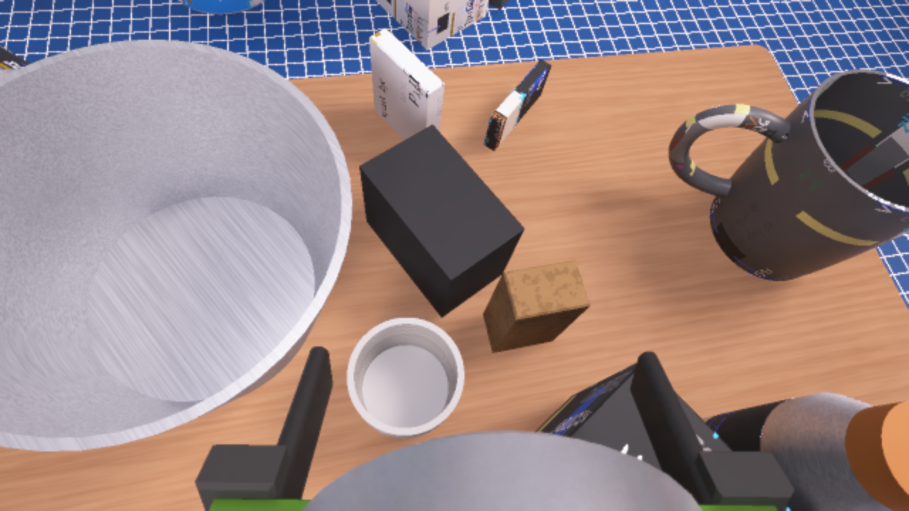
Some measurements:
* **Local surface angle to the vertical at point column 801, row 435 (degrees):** 24°
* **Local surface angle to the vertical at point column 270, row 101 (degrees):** 15°
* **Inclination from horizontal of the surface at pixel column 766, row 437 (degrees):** 90°
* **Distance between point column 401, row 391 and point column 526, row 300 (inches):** 3 inches
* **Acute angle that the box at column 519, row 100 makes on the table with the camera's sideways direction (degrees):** 55°
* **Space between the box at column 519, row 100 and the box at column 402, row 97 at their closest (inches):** 1 inch
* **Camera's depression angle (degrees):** 66°
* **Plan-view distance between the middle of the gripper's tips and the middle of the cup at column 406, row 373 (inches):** 1 inch
